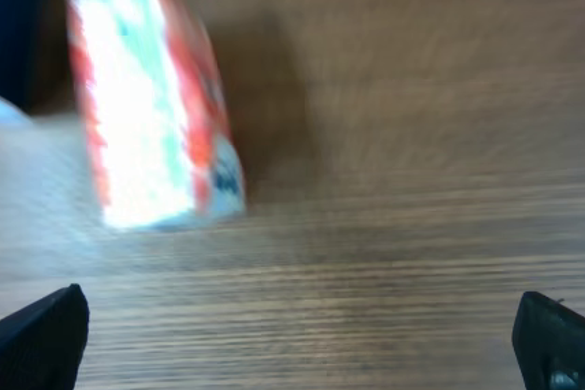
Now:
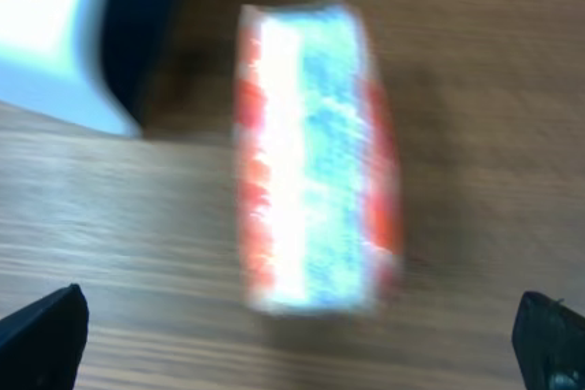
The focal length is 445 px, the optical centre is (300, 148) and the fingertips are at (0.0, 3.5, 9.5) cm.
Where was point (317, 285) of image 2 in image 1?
[150, 204]
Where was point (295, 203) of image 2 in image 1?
[133, 141]
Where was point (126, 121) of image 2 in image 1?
[12, 104]
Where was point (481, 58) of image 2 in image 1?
out of view
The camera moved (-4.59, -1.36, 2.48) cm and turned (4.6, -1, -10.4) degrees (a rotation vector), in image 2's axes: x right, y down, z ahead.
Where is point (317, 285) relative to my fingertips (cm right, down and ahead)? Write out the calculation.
In image 1: (150, 204)
Lens distortion: small
Corrected for the turn = (150, 204) rotated by (-4.6, 1, 10.4) degrees = (146, 212)
Shift in x = 146 − 317 = -171 px
Pixels from centre = 146 − 300 = -154 px
Depth = (focal length × move right − pixels from centre × move ahead) / shift = (445 × (-4.59) − (-154) × 2.48) / (-171) = (-2042.55 − (-381.92)) / (-171) = -1660.63 / (-171) = 9.7 cm
Right of the camera = (x − centre x) × depth / focal length = (317 − 300) × 9.7 / 445 = 0.4 cm
Down from the camera = (y − centre y) × depth / focal length = (285 − 148) × 9.7 / 445 = 3.0 cm
From the fingertips = (right, down, depth) − fingertips = (0.4, 3.0, 9.7) − (0.0, 3.5, 9.5) = (0.4, -0.5, 0.2) cm
Between the fingers? yes
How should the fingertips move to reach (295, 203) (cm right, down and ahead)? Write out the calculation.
In image 1: (133, 141)
Lens distortion: small
Corrected for the turn = (133, 141) rotated by (-4.6, 1, 10.4) degrees = (143, 147)
Shift in x = 143 − 295 = -152 px
Pixels from centre = 143 − 300 = -157 px
Depth = (focal length × move right − pixels from centre × move ahead) / shift = (445 × (-4.59) − (-157) × 2.48) / (-152) = (-2042.55 − (-389.36)) / (-152) = -1653.19 / (-152) = 10.9 cm
Right of the camera = (x − centre x) × depth / focal length = (295 − 300) × 10.9 / 445 = -0.1 cm
Down from the camera = (y − centre y) × depth / focal length = (203 − 148) × 10.9 / 445 = 1.3 cm
From the fingertips = (right, down, depth) − fingertips = (-0.1, 1.3, 10.9) − (0.0, 3.5, 9.5) = (-0.1, -2.2, 1.4) cm
Between the fingers? no
